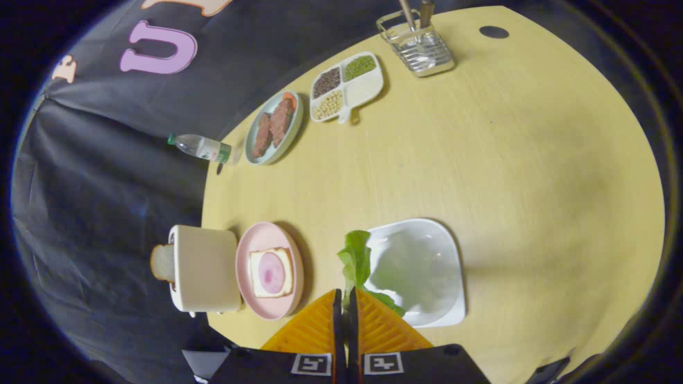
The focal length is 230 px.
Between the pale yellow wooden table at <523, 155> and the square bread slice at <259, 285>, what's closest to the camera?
the pale yellow wooden table
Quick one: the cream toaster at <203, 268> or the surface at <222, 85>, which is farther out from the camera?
the surface at <222, 85>
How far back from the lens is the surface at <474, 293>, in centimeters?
19.1 cm
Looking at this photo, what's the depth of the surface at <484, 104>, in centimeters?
24.1 cm
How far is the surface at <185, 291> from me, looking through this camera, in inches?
13.7 in
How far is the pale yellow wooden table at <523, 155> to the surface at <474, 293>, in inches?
7.4 in
